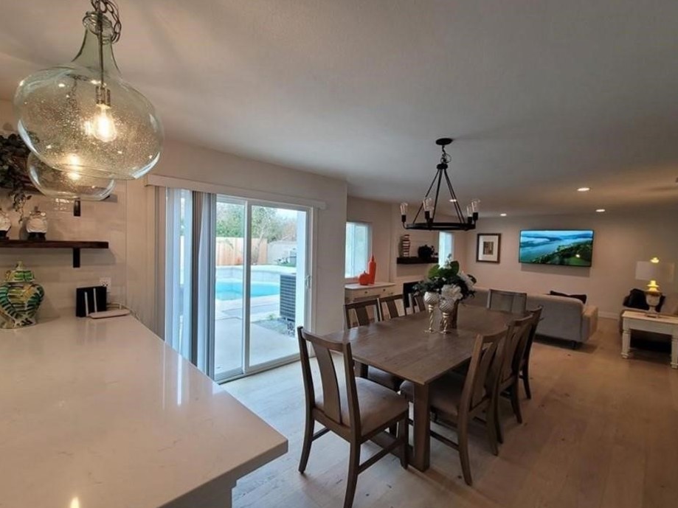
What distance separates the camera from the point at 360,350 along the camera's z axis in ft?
6.93

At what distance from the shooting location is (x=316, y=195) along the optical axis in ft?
12.6

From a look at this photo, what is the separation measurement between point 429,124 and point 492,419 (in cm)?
217

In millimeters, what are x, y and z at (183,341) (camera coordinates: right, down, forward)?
(-1420, 803, 2895)

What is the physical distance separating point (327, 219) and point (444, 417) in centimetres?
262

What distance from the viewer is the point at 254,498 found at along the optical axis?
1.82m

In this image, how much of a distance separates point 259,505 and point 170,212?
7.58ft

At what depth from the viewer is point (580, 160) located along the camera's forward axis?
2826 mm

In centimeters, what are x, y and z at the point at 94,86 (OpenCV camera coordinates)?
(-83, -57, 110)

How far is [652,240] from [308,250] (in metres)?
7.05

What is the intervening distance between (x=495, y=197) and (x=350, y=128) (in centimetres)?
363

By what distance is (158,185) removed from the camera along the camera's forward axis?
2.66 meters

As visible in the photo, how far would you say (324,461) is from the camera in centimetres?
211

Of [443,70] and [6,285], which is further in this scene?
[6,285]

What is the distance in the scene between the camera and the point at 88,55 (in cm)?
115

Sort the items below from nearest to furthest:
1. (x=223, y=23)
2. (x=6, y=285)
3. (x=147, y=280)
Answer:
(x=223, y=23)
(x=6, y=285)
(x=147, y=280)

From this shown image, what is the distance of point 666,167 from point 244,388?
4794mm

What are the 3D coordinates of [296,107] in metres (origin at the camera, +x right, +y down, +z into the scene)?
(-0.27, -0.96, 2.02)

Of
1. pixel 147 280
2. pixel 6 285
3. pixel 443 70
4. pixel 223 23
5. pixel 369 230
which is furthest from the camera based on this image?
pixel 369 230

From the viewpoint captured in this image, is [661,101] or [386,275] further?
[386,275]

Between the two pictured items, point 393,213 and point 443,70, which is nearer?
point 443,70

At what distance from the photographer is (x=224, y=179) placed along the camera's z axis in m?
3.08

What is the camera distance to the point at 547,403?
2836 millimetres
